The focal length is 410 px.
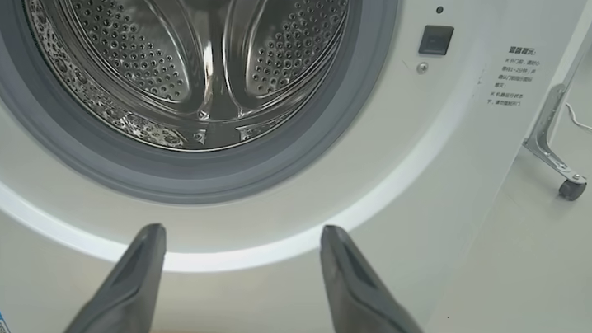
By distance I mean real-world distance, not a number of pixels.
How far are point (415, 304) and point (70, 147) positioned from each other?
39.2cm

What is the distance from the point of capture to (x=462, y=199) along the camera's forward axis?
0.387 meters

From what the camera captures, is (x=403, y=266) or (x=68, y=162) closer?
(x=68, y=162)

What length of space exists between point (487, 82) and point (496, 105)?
0.075ft

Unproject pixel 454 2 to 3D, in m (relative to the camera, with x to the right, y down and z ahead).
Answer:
(0.111, -0.116, 0.307)

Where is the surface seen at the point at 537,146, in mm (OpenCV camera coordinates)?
(630, -51, 1157)

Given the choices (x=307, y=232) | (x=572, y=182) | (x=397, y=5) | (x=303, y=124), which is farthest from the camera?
(x=572, y=182)

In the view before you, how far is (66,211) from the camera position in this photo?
14.65 inches

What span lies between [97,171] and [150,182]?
0.157ft

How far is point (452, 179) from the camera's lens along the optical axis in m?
0.373

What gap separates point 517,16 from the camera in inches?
11.88

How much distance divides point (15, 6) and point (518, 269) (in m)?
0.886

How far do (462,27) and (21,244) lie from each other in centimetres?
43.3

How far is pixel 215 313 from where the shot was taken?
1.468ft

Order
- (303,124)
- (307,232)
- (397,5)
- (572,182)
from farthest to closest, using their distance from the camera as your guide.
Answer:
1. (572,182)
2. (307,232)
3. (303,124)
4. (397,5)

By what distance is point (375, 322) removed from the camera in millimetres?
78

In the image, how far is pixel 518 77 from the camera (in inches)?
12.86

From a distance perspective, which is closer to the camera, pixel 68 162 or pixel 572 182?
pixel 68 162

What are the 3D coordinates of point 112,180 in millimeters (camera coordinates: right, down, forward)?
(-168, 13, 355)

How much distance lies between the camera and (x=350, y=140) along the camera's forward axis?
363 millimetres

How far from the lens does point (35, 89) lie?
307 millimetres

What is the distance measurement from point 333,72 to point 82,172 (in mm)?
236
